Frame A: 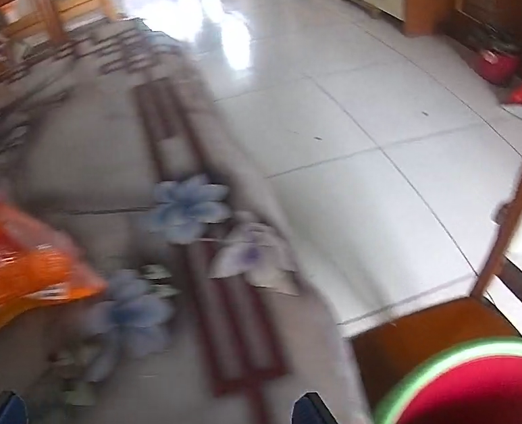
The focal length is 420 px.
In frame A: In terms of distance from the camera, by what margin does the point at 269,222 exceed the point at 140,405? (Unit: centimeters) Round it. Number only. 9
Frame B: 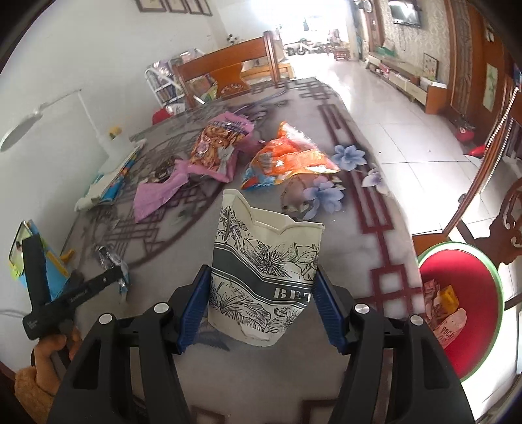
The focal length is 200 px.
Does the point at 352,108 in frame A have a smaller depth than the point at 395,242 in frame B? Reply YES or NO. NO
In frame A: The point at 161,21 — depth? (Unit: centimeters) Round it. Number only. 278
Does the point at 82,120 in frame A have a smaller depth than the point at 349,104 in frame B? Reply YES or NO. YES
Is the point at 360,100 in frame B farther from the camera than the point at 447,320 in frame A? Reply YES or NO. YES
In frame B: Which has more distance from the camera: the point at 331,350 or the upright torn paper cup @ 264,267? point at 331,350
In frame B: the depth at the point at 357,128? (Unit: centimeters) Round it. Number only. 33
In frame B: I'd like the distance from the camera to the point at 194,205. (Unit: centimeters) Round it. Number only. 31
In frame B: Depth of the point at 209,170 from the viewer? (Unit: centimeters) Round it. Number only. 31
